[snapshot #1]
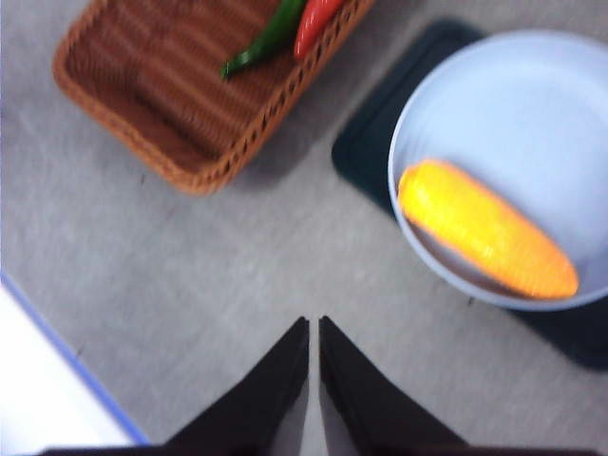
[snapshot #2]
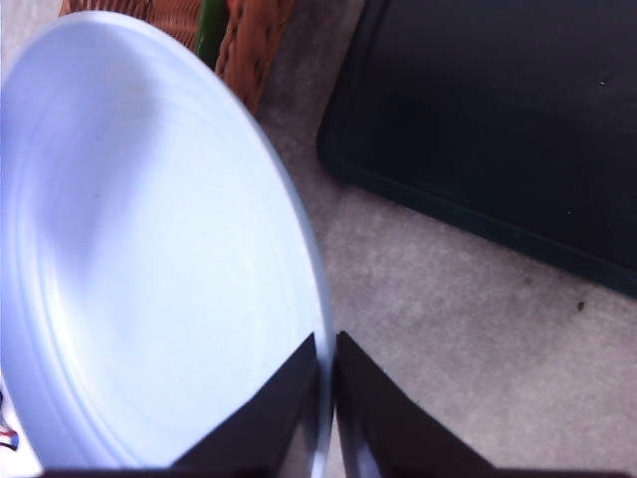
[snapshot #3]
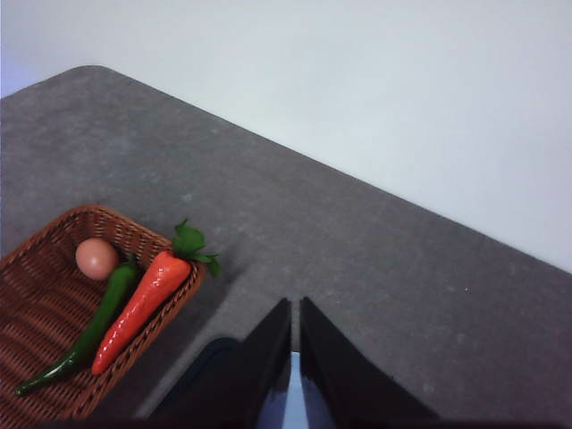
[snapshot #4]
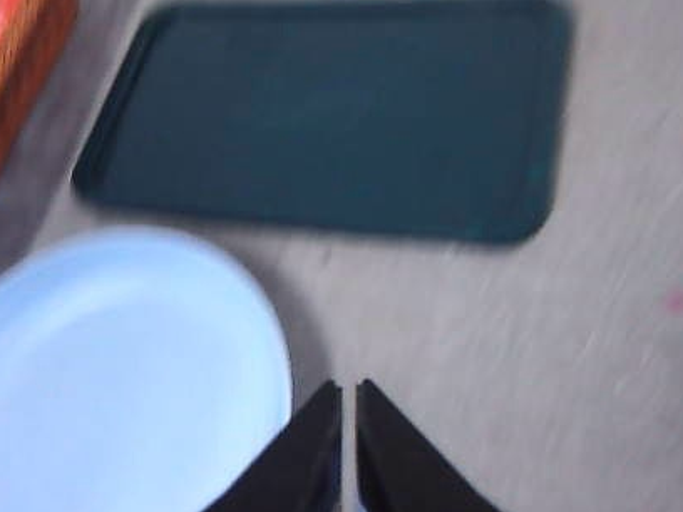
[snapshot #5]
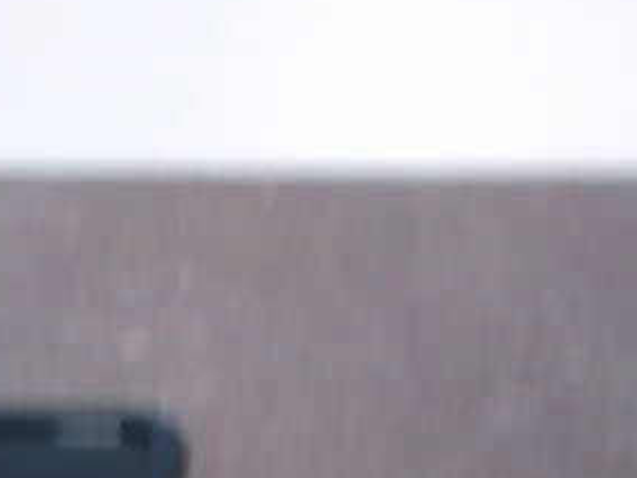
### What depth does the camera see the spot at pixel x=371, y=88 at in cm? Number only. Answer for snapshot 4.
41.3

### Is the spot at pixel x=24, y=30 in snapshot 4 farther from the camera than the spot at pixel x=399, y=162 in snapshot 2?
yes

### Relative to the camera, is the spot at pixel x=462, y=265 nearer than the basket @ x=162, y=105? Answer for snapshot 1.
yes

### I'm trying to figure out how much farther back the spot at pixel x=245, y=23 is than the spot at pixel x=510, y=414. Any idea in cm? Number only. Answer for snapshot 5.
27.0

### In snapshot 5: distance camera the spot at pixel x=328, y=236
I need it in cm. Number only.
63.9

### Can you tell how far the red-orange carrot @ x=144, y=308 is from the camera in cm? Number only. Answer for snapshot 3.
41.8

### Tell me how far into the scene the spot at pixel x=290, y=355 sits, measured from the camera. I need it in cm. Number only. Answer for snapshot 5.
49.1

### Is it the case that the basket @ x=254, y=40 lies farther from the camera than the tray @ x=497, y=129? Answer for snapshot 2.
yes

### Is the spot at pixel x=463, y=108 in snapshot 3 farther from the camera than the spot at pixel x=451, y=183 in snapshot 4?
yes

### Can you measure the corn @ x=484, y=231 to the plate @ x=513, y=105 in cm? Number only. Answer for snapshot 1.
12.2

